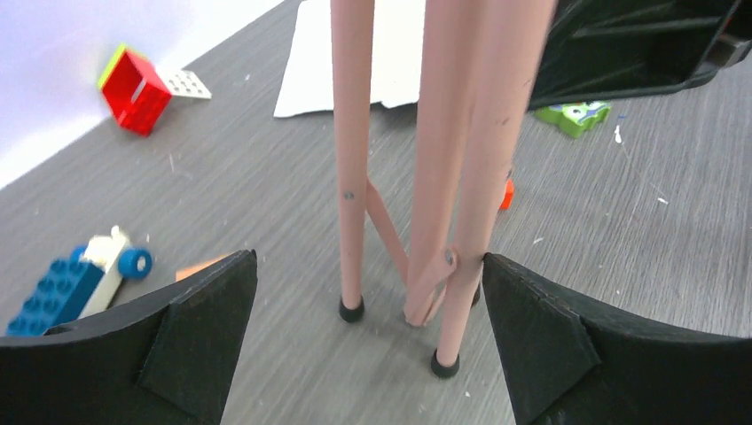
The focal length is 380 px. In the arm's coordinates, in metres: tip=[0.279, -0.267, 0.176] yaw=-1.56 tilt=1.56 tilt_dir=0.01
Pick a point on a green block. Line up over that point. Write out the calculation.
Green block: pixel (575, 117)
Going straight down, the gripper lands at: (397, 381)
Gap right in the image ~ 0.194 m
Gap up in the image ~ 0.244 m
Image right, in the arm's axes = (cos(yaw), sin(yaw)) = (cos(-1.56), sin(-1.56)) = (0.011, -1.000)
Image up, in the arm's axes = (-sin(yaw), cos(yaw)) = (1.000, 0.011)
Move = gap right * image right + gap up * image up = 0.194 * (0.011, -1.000) + 0.244 * (1.000, 0.011) = (0.246, -0.191) m
Target = tip + move = (0.279, -0.267) + (0.246, -0.191) = (0.525, -0.458) m
Distance to move = sqrt(0.246**2 + (-0.191)**2) = 0.311 m
Lined up before the move (within 0.02 m)? 0.311 >= 0.02, so no
